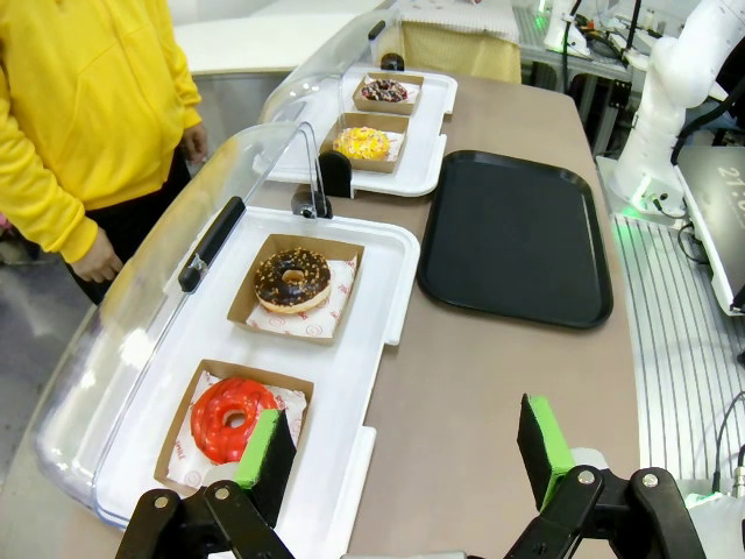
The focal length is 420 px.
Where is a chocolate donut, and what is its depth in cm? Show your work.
Position in the image: (293, 280)
Edges: (254, 280), (330, 280)
Size in the image = 330 - 254 = 76 px
Physical size ≈ 9.4 cm
Distance = focal length × physical size / size in the image = 420 × 9.4 / 76 = 51.9 cm
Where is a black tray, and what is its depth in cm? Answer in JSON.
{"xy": [513, 243], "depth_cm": 58.0}
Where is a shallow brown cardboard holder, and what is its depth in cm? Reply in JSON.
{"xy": [221, 369], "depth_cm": 42.8}
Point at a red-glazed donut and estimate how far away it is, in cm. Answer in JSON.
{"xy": [234, 396], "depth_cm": 39.5}
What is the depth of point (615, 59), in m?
1.667
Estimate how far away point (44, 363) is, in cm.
143.5
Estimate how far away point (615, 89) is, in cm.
170.5
